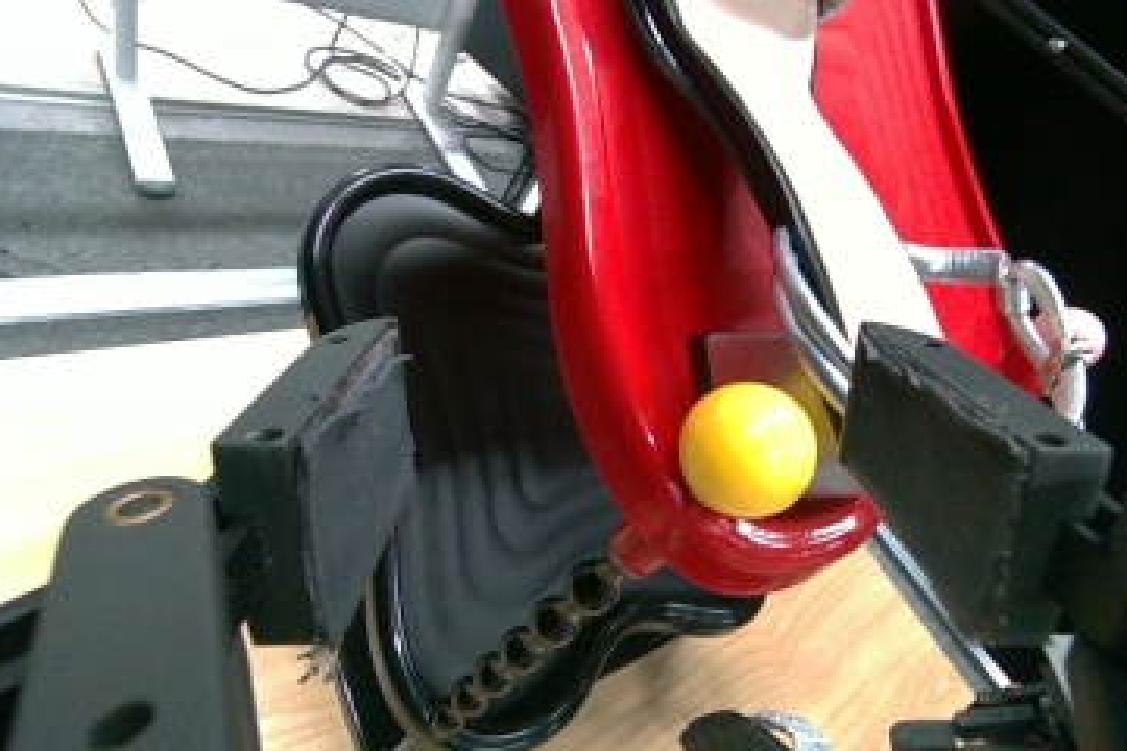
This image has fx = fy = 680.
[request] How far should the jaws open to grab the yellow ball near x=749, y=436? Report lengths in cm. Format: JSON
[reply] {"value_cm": 3}
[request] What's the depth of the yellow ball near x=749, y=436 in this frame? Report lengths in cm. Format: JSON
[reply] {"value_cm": 15}
